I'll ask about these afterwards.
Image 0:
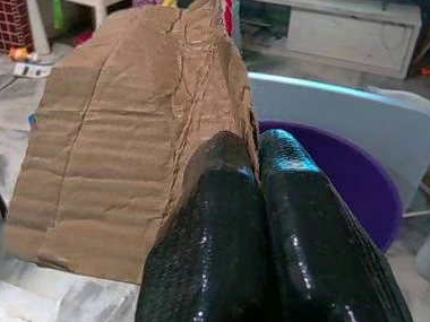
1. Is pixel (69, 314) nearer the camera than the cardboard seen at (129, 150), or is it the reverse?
The cardboard seen at (129, 150).
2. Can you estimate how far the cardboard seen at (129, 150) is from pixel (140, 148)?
0.3 cm.
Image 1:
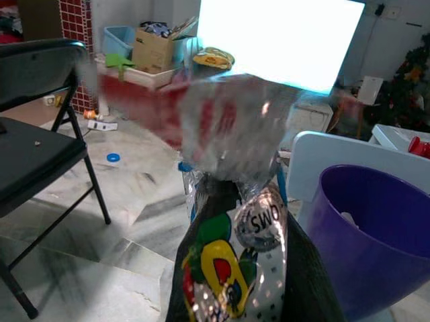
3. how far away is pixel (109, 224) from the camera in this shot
116.4 cm.
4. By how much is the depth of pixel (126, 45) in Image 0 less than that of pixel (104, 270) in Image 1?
82.0 cm.
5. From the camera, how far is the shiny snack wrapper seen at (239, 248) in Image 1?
5.7 cm.
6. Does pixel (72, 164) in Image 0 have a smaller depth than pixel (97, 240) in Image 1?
Yes.
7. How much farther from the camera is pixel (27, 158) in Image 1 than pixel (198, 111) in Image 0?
69.3 cm.
